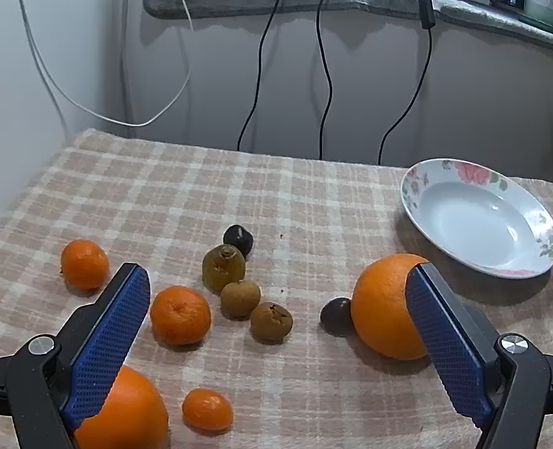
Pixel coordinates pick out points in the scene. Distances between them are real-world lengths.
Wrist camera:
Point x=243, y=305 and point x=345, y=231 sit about 5.1 inches from each other.
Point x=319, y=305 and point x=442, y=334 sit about 7.3 inches from each other.
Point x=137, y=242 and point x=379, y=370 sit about 8.3 inches from each other.
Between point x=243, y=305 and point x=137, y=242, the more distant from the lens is point x=137, y=242.
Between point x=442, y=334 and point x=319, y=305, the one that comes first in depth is point x=442, y=334.
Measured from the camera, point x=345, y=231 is 13.3 inches away.
